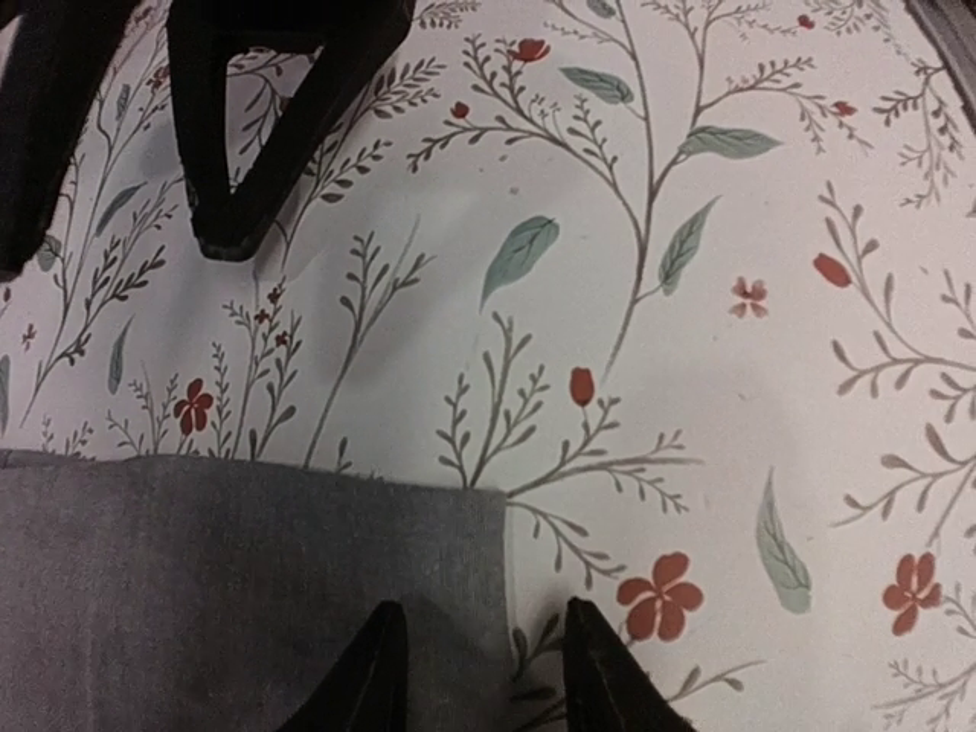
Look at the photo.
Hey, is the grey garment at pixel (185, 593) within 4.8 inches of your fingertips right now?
Yes.
